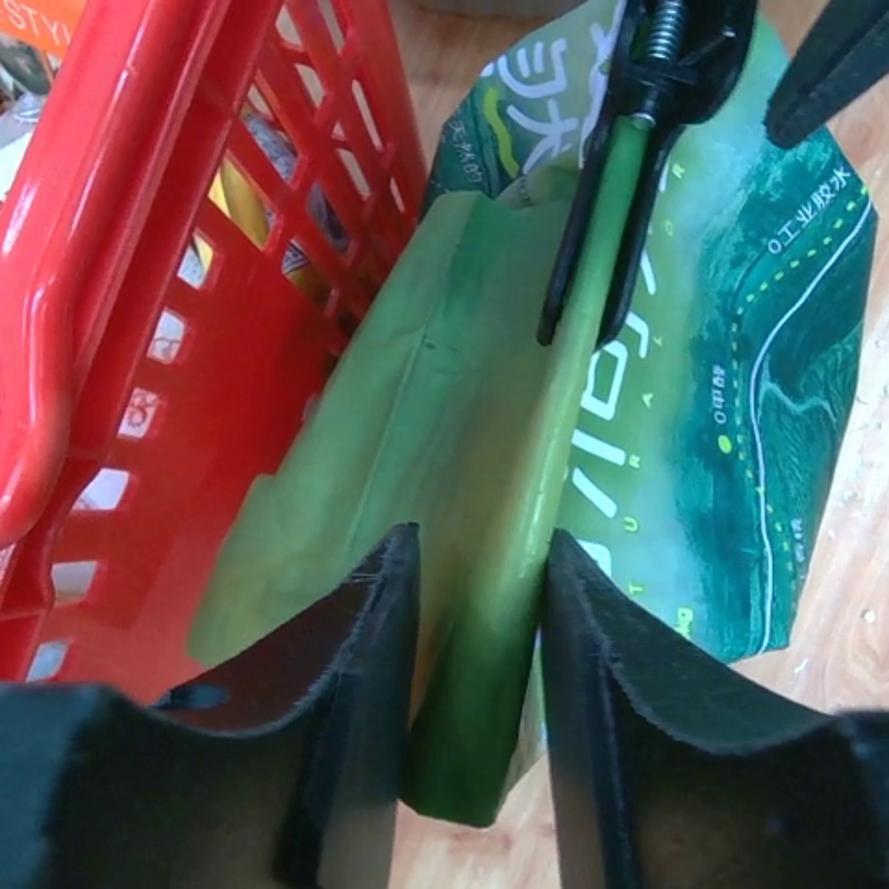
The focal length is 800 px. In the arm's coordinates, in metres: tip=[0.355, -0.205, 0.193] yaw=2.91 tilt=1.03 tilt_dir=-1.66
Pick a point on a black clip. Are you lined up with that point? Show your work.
Black clip: pixel (686, 37)
Going straight down, the gripper lands at: (477, 545)
Error right in the picture ≈ 0.039 m
Error up in the picture ≈ 0.083 m
Picture right, in the arm's axes = (cos(yaw), sin(yaw)) = (cos(2.91), sin(2.91)) = (-0.973, 0.230)
Picture up, in the arm's axes = (-sin(yaw), cos(yaw)) = (-0.230, -0.973)
Move = error right × picture right + error up × picture up = 0.039 × (-0.973, 0.230) + 0.083 × (-0.230, -0.973) = (-0.057, -0.072) m
New position = tip + move = (0.355, -0.205) + (-0.057, -0.072) = (0.298, -0.277) m
Length of the move = √((-0.057)² + (-0.072)²) = 0.092 m
Lined up (within 0.02 m)? 0.092 ≥ 0.02, so no
